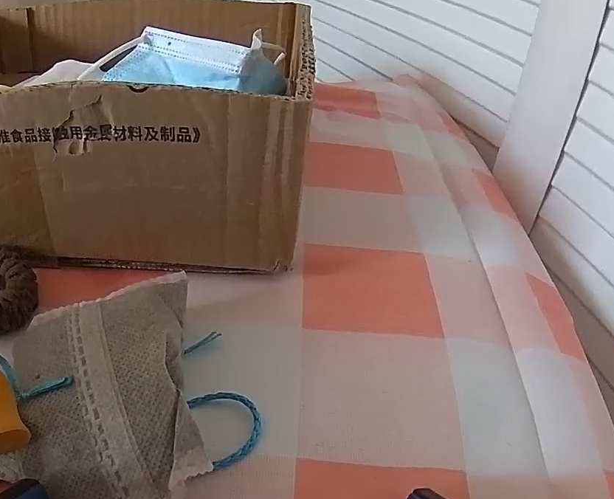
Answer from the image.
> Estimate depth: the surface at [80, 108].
7.0 inches.
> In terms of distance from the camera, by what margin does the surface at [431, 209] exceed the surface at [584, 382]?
3.6 inches.
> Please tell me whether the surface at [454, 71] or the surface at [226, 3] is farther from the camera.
The surface at [454, 71].
